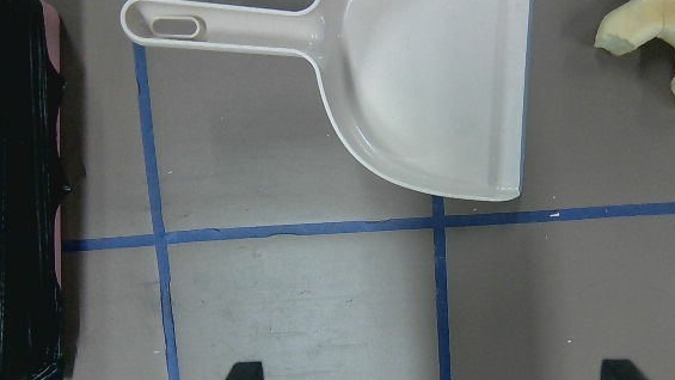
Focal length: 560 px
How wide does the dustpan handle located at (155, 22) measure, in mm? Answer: 31 mm
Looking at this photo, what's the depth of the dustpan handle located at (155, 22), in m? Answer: That's 0.374 m.
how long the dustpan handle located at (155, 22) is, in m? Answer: It comes to about 0.135 m.
